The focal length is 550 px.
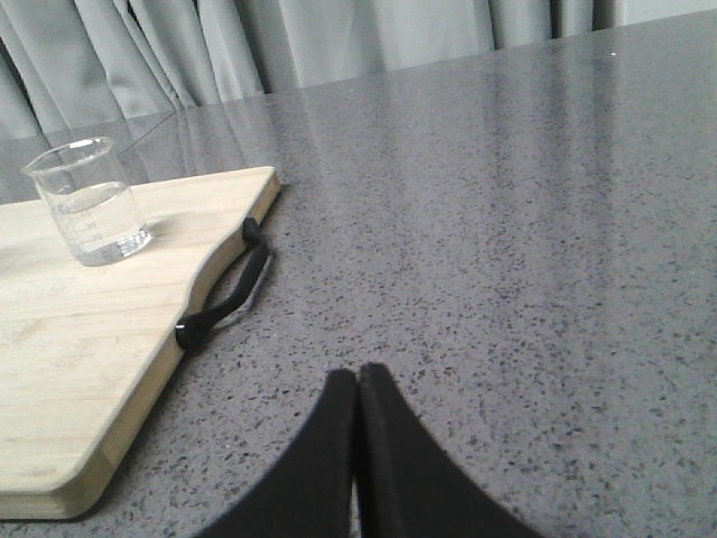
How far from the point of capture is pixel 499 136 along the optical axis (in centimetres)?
41.8

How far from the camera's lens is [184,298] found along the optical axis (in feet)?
0.859

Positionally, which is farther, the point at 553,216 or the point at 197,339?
the point at 553,216

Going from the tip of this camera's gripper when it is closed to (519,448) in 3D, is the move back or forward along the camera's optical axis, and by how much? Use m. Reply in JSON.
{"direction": "forward", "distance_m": 0.056}

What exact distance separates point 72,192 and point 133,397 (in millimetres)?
138

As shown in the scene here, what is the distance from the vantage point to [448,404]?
195 mm

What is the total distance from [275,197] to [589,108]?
0.834 ft

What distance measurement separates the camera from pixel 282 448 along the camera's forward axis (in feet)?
0.629

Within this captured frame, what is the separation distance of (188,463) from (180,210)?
0.207 m

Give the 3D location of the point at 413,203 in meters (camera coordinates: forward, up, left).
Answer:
(0.345, 0.034, -0.032)

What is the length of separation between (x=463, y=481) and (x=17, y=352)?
24.5cm

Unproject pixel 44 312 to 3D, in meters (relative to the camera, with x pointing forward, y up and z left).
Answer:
(0.279, -0.028, 0.160)

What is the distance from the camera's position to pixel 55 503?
17.6cm

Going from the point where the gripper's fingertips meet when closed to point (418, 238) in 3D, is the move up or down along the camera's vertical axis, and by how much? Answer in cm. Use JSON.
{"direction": "up", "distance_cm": 4.2}

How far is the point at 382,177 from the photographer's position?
39.2 centimetres

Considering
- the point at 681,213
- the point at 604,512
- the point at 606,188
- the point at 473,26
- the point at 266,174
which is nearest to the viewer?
the point at 604,512

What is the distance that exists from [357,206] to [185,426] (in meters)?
0.188

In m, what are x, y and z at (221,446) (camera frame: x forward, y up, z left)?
(0.199, -0.068, 0.051)

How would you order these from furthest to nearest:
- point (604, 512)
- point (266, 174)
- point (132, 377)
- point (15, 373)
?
point (266, 174)
point (15, 373)
point (132, 377)
point (604, 512)

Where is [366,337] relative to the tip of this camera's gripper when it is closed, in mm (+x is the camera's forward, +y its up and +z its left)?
(119, -3, -1)

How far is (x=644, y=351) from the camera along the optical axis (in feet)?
0.654

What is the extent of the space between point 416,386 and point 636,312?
0.093 metres

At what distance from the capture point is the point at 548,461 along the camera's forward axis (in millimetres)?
168

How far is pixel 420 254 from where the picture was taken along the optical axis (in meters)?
0.289

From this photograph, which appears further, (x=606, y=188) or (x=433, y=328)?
(x=606, y=188)

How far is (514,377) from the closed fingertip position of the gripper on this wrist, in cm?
10.0

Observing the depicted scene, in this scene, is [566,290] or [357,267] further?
[357,267]
